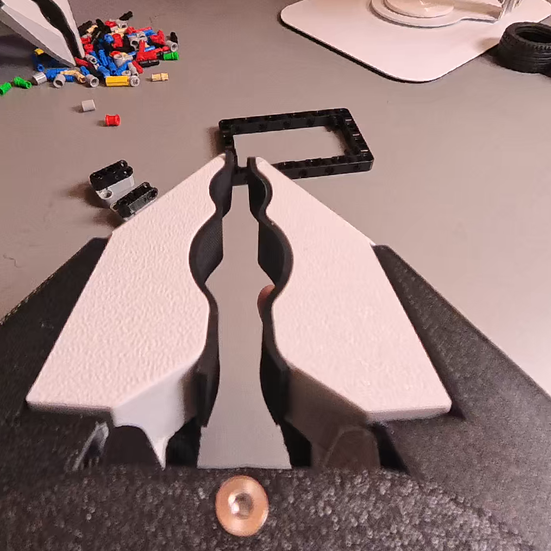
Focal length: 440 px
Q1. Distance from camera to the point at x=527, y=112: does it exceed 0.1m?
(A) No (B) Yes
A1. B

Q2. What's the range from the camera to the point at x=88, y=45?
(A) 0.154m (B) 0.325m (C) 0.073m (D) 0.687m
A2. B

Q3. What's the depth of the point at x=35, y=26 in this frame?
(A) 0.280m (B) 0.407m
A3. A

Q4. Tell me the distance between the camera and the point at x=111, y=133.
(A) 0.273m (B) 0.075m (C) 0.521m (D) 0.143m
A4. A

